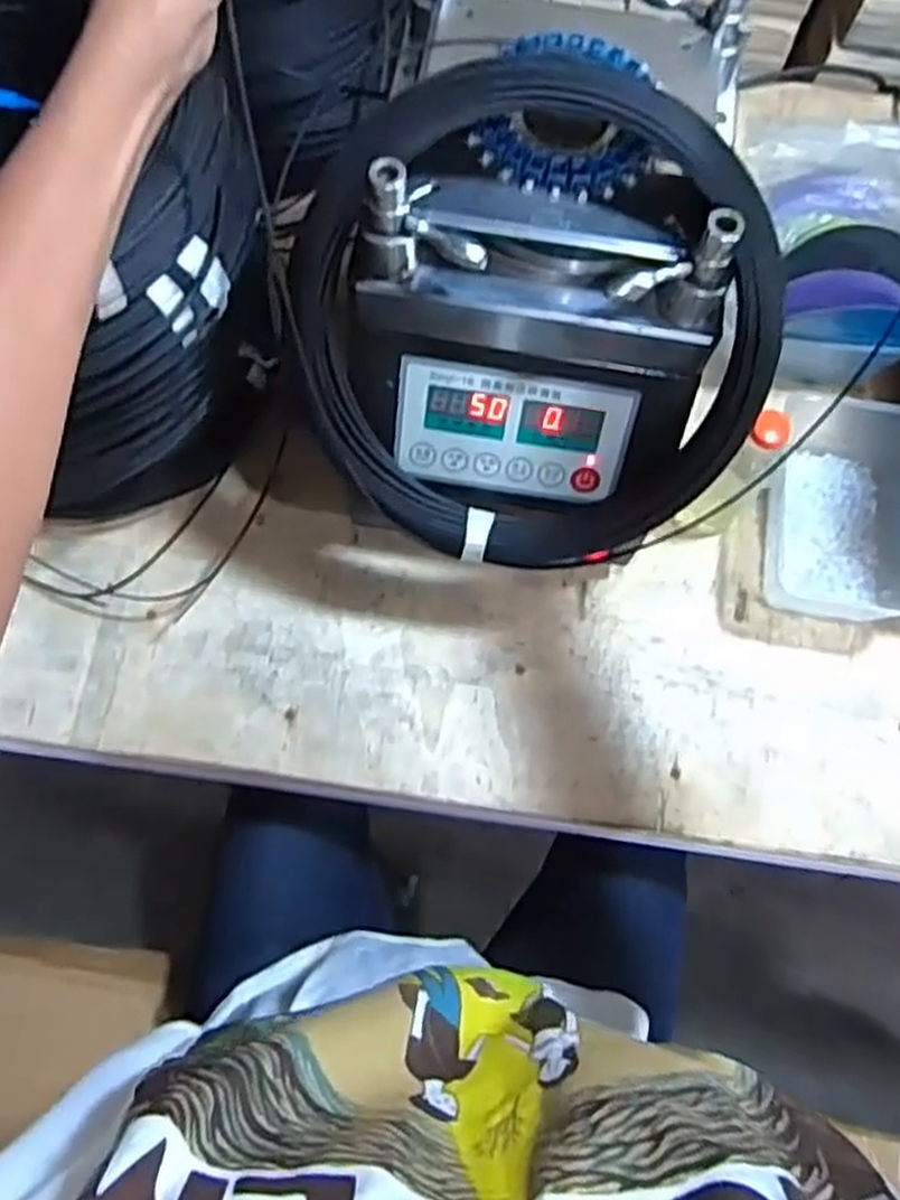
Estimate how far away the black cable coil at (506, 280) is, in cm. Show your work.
Endpoints: (532, 51), (528, 570)
True size ≈ 30.4 cm
Apparent size = √((532 − 528)² + (570 − 51)²) = 519 px
Focal length ≈ 860 px
Distance = focal length × true size ÷ apparent size = 860 × 30.4 ÷ 519 = 50.4 cm
